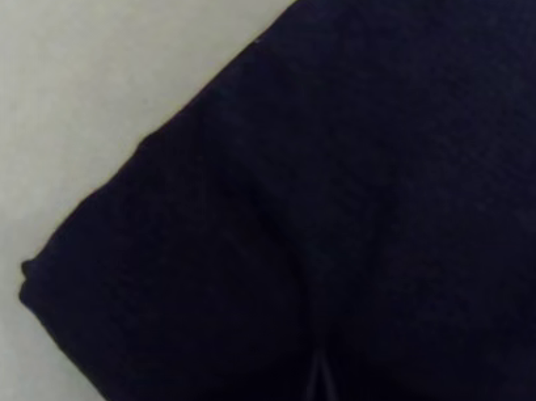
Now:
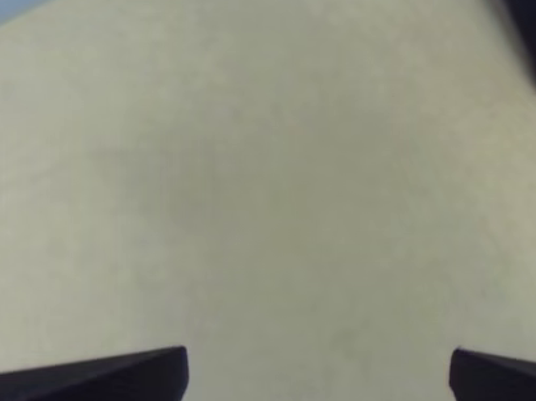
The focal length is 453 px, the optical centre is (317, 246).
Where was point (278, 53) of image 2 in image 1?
[15, 34]
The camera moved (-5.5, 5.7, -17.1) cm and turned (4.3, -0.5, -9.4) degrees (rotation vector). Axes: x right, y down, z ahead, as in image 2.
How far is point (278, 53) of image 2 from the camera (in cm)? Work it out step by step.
In image 1: (15, 34)
Lens distortion: too large to triangulate
Estimated depth ≈ 28.1 cm
